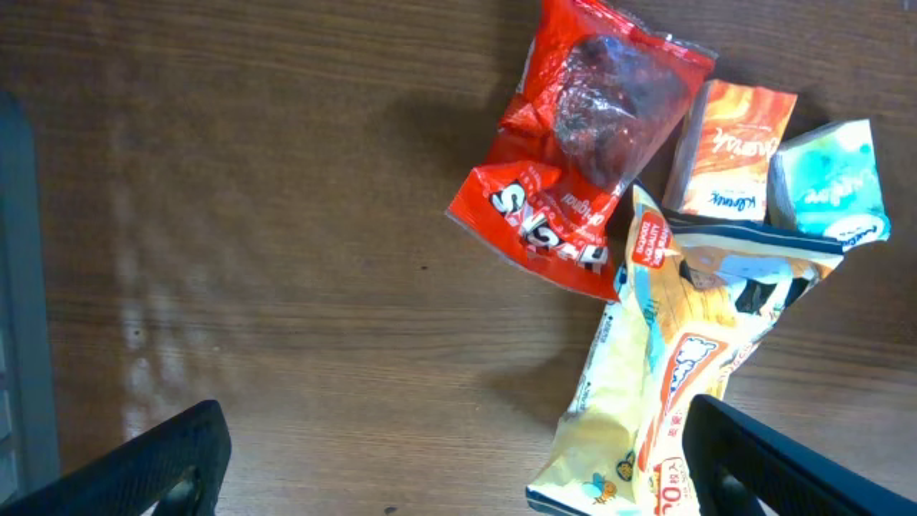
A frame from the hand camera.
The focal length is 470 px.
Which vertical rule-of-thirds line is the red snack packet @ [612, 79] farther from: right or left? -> left
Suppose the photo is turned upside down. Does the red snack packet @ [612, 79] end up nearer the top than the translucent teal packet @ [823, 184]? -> no
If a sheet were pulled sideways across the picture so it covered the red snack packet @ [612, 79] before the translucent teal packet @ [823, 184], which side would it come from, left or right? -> left
